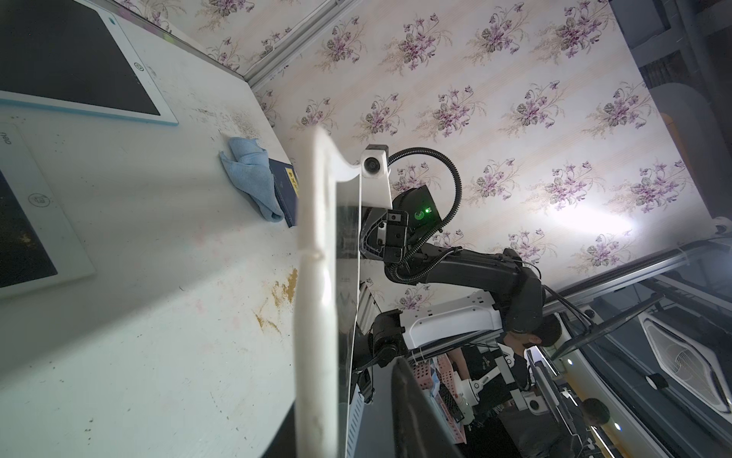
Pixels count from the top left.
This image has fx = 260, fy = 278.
Relative to the camera, the point at (x=516, y=195) is deeper than the cloth at (x=252, y=178) by 0.254 m.
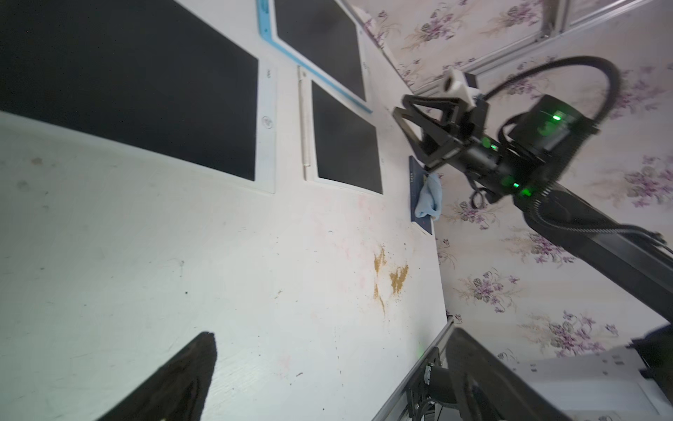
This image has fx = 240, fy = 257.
Relative to the camera, the point at (x=500, y=47) is deeper than the point at (x=137, y=128) by 0.539 m.
